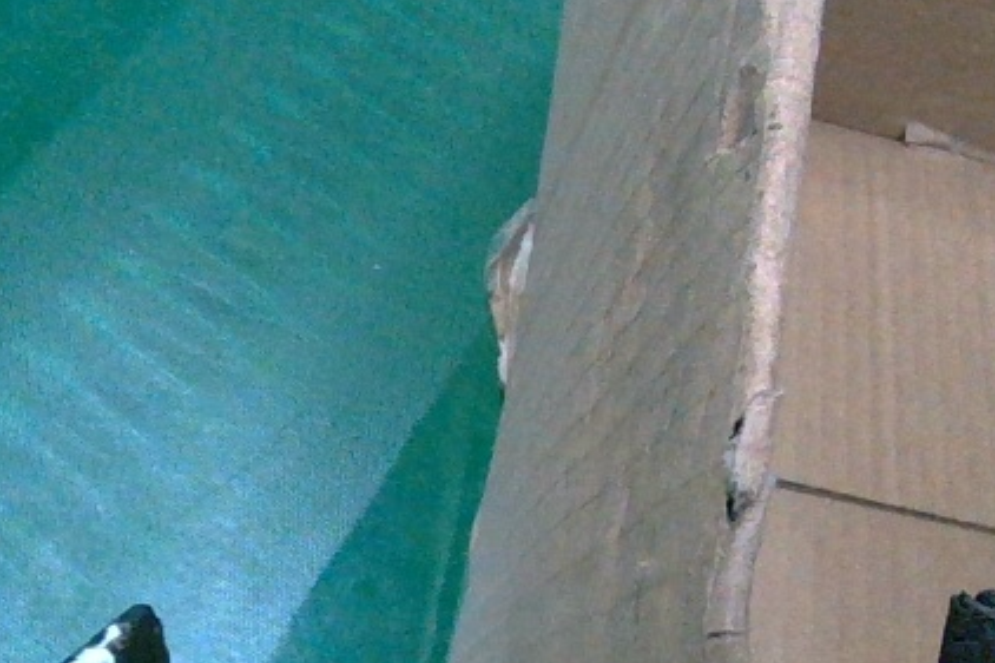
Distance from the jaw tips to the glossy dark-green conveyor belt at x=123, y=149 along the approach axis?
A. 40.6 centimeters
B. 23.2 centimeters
B
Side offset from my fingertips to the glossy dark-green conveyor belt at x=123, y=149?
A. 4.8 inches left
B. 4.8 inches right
A
